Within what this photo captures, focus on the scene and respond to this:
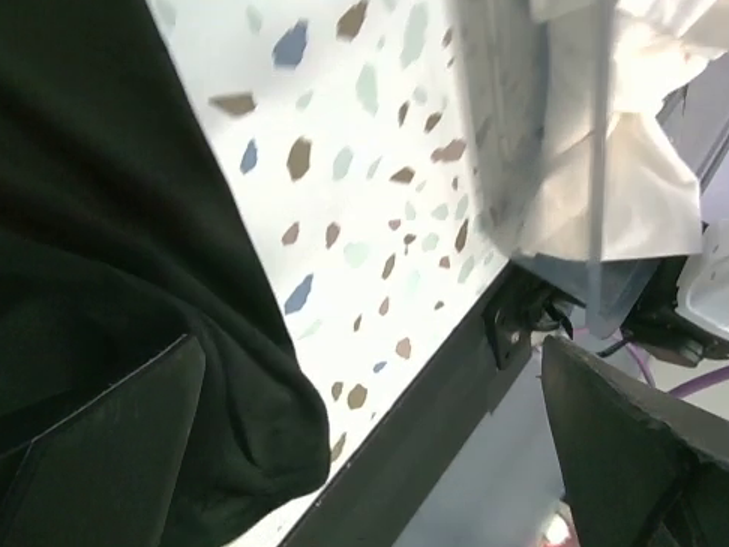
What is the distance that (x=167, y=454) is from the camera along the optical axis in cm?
12.9

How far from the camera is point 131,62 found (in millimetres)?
161

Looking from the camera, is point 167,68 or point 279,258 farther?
point 279,258

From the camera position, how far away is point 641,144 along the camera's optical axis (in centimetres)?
32.8

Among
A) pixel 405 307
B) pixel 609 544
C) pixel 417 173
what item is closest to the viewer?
pixel 609 544

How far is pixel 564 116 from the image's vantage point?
334 mm

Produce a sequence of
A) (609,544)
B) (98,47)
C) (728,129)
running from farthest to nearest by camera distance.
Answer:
(728,129), (98,47), (609,544)

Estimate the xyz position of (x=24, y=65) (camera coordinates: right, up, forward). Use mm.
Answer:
(-81, 50, 142)

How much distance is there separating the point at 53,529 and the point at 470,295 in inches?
12.39

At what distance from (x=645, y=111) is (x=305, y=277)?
0.725 ft

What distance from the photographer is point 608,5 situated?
0.264 m

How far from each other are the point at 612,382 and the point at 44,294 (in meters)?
0.141

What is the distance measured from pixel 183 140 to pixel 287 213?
60 mm

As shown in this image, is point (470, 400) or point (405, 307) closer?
point (405, 307)

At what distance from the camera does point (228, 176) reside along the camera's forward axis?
20.6 cm

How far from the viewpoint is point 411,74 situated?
259 mm

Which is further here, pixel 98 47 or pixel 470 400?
pixel 470 400

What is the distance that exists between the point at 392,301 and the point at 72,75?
0.642 ft

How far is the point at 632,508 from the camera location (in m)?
0.092

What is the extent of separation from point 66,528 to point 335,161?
0.177 m

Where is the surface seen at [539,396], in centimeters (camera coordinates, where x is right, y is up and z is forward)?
(16.8, -11.8, 55.7)

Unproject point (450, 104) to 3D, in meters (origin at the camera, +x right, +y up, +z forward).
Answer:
(0.044, 0.085, 0.289)

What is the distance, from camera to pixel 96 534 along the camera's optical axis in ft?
0.328
